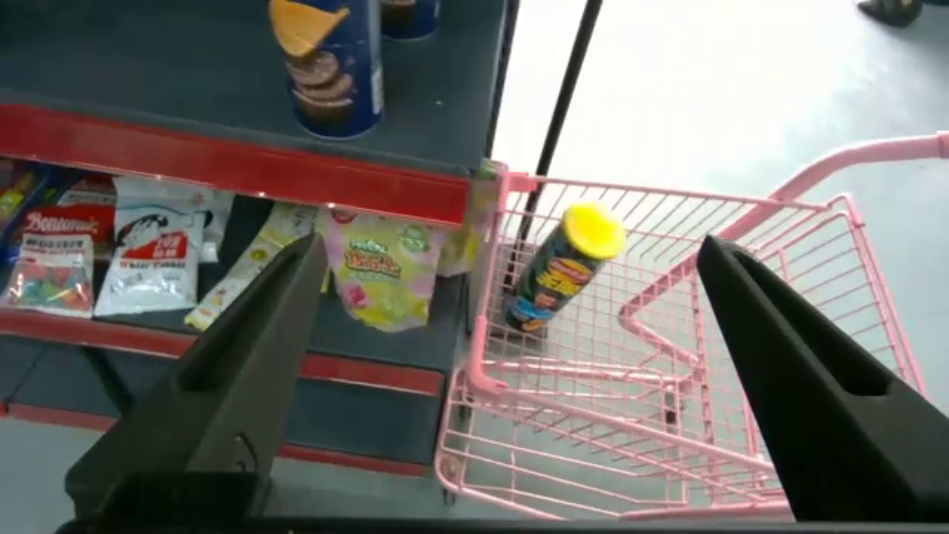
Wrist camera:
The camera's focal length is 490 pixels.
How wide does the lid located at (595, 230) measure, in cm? 6.4 cm
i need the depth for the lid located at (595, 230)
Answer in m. 0.480 m
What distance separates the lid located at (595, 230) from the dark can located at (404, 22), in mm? 258 mm
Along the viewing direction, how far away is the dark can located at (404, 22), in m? 0.422 m
